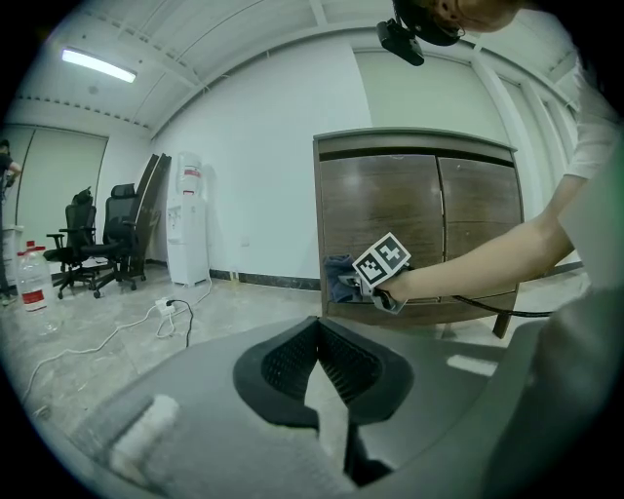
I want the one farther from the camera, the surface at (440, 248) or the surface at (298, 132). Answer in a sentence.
It would be the surface at (298, 132).
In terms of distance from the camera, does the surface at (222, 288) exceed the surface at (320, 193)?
yes
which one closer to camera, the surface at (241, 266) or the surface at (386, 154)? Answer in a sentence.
The closer one is the surface at (386, 154).
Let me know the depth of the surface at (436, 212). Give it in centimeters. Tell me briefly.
Depth: 33.9 cm.
